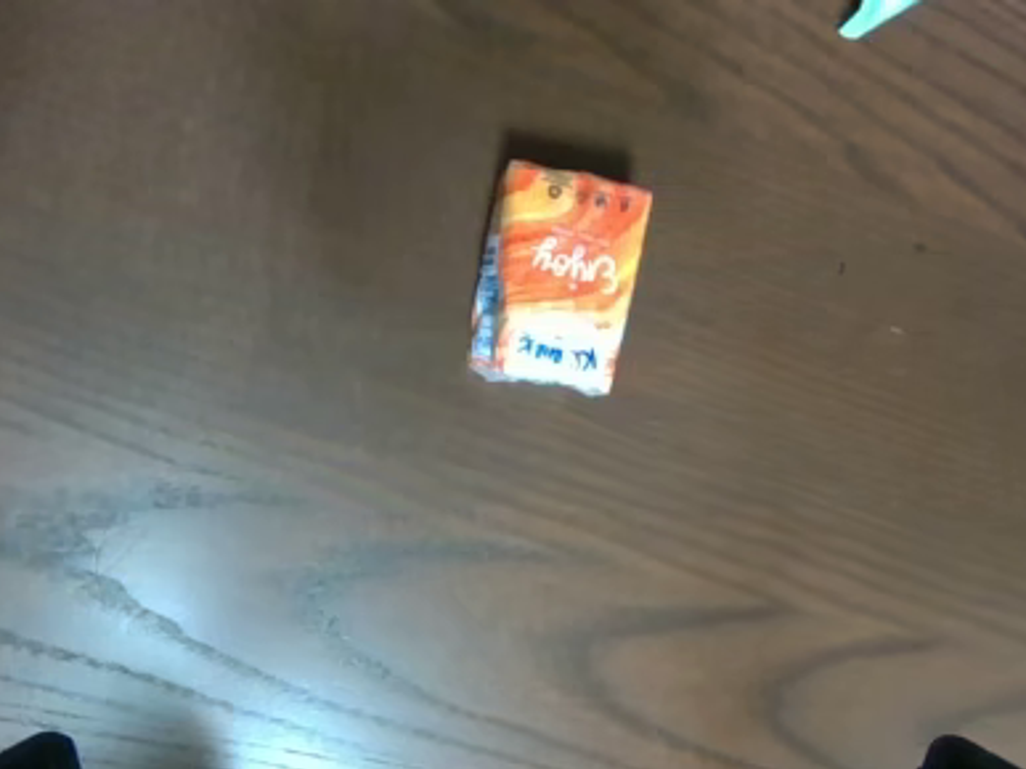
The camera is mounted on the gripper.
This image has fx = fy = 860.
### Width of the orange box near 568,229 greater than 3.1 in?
No

